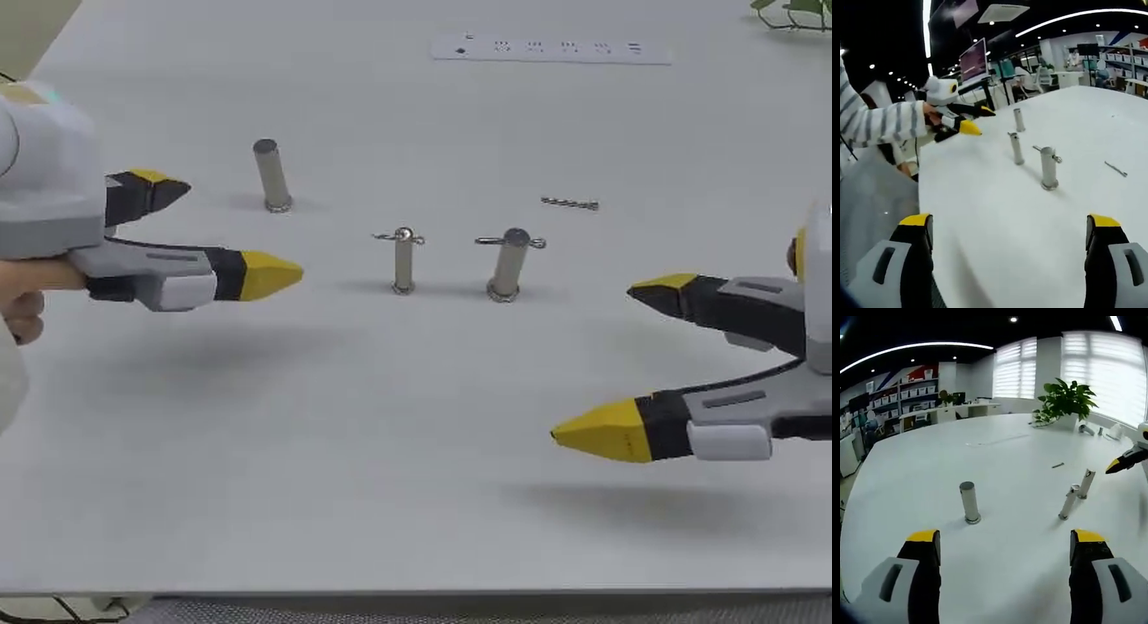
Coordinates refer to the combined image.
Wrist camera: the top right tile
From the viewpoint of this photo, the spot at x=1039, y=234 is 135 mm away.
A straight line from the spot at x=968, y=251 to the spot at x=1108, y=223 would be 158 mm long.
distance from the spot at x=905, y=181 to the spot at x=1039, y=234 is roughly 315 mm
